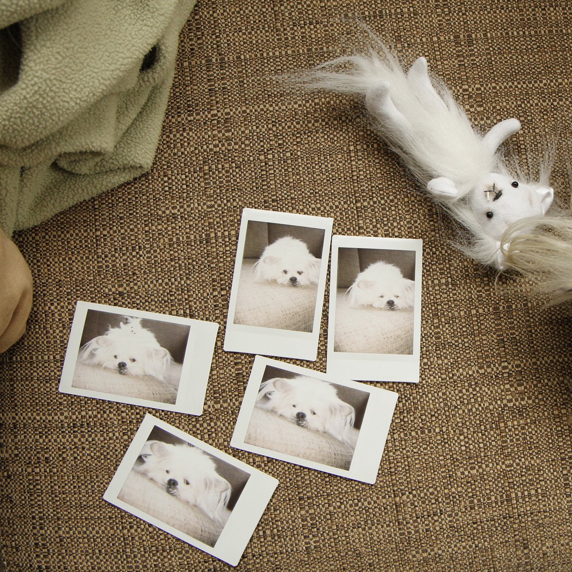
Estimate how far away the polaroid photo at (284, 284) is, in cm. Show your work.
Endpoints: (287, 213), (269, 355)
True size ≈ 8.6 cm
Size in pixels = sqrt((287 - 269)^2 + (355 - 213)^2) = 143 px
Focal length ≈ 1240 px
Depth = focal length * true size / size in pixels = 1240 * 8.6 / 143 = 74.6 cm
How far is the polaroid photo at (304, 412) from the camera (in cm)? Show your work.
Endpoints: (241, 402), (386, 441)
True size ≈ 8.9 cm
Size in pixels = sqrt((386 - 241)^2 + (441 - 402)^2) = 150 px
Depth = focal length * true size / size in pixels = 1240 * 8.9 / 150 = 73.6 cm
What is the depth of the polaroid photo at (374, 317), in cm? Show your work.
Endpoints: (377, 237), (372, 380)
True size ≈ 8.6 cm
Size in pixels = sqrt((377 - 372)^2 + (380 - 237)^2) = 143 px
Depth = focal length * true size / size in pixels = 1240 * 8.6 / 143 = 74.6 cm
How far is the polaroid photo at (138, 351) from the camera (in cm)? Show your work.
Endpoints: (67, 345), (209, 370)
True size ≈ 8.6 cm
Size in pixels = sqrt((209 - 67)^2 + (370 - 345)^2) = 144 px
Depth = focal length * true size / size in pixels = 1240 * 8.6 / 144 = 74.1 cm
